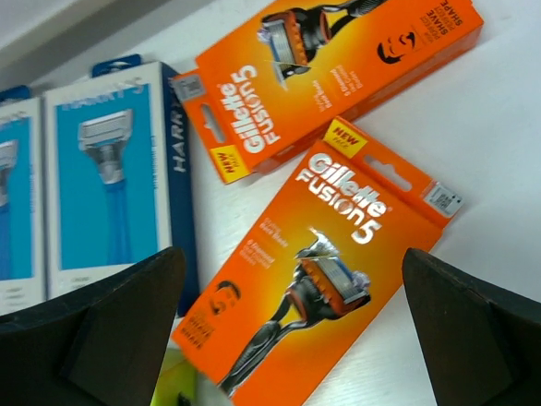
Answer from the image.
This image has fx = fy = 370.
Shifting the light blue pack near (120,198) which way, left or right in the camera view, would widen the horizontal gap between it and the orange pack near (315,269)?
left

A horizontal line sweeps down the photo from the top edge. Which of the light blue pack near (120,198) or the orange pack near (315,269) does it touch first?
the light blue pack

Reading the scene left to right like a line of text, which comes first, the light blue pack near (120,198) or the orange pack near (315,269)?
the light blue pack

